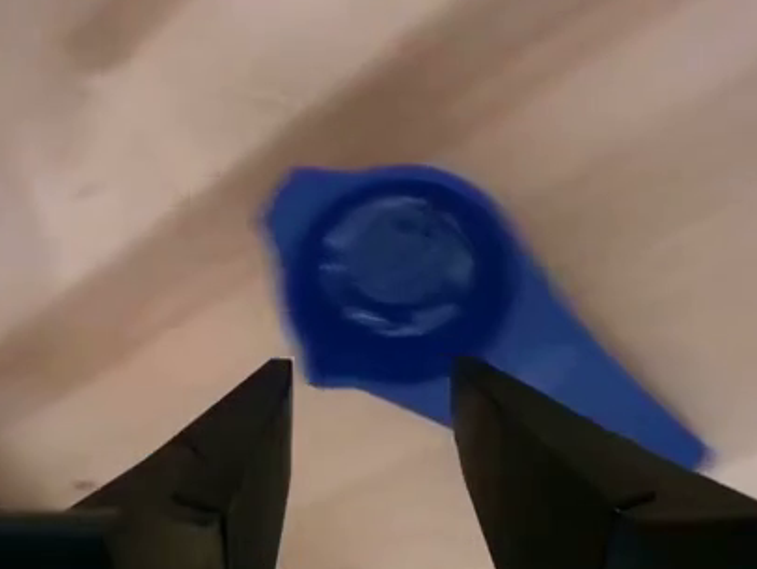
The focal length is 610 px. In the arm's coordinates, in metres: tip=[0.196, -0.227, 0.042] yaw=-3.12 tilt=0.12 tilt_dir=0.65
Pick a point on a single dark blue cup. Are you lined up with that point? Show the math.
Single dark blue cup: pixel (403, 284)
Where the gripper would land: (372, 308)
Error right in the image ≈ 0.006 m
Error up in the image ≈ 0.006 m
Image right, in the arm's axes = (cos(yaw), sin(yaw)) = (cos(-3.12), sin(-3.12)) = (-1.000, -0.022)
Image up, in the arm's axes = (-sin(yaw), cos(yaw)) = (0.022, -1.000)
Move = error right × image right + error up × image up = 0.006 × (-1.000, -0.022) + 0.006 × (0.022, -1.000) = (-0.006, -0.006) m
Goal = tip + move = (0.196, -0.227) + (-0.006, -0.006) = (0.190, -0.233) m
Distance to move = √((-0.006)² + (-0.006)²) = 0.008 m
Lined up (within 0.02 m)? 0.008 < 0.02, so yes
